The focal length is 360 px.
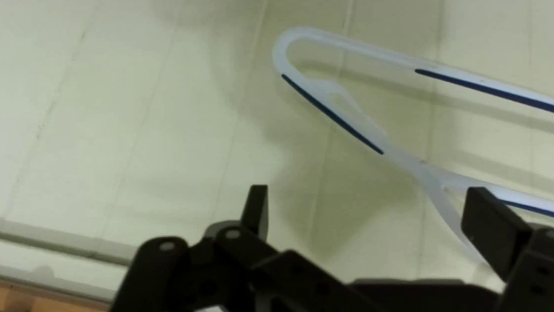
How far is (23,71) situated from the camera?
1.174 ft

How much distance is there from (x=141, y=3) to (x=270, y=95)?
0.167m

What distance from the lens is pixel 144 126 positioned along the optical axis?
0.332 meters

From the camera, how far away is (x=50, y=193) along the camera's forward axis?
31.7 centimetres

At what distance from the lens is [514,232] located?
118 mm

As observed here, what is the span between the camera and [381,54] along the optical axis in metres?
0.341

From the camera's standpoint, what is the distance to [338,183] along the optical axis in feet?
1.000

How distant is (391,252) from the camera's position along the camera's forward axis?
285 millimetres

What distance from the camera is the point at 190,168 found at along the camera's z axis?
12.49 inches

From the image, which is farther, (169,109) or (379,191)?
(169,109)

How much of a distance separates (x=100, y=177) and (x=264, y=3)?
0.737ft

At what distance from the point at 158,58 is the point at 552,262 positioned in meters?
0.344

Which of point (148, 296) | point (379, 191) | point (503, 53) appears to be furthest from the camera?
point (503, 53)

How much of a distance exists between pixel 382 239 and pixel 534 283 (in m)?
0.212

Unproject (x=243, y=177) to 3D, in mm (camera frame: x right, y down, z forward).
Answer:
(-28, 19, 311)

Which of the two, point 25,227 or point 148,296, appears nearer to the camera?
point 148,296

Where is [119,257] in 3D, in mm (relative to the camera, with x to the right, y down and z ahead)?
(-125, 81, 296)

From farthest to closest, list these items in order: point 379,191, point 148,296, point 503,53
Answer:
point 503,53 → point 379,191 → point 148,296

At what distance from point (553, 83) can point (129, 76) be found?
392mm

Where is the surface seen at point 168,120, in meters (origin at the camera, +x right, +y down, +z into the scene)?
(-0.097, -0.032, 0.333)

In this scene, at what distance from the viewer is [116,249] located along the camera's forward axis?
0.299 meters

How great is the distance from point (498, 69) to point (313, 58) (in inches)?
6.76

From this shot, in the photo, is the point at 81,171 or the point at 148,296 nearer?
the point at 148,296
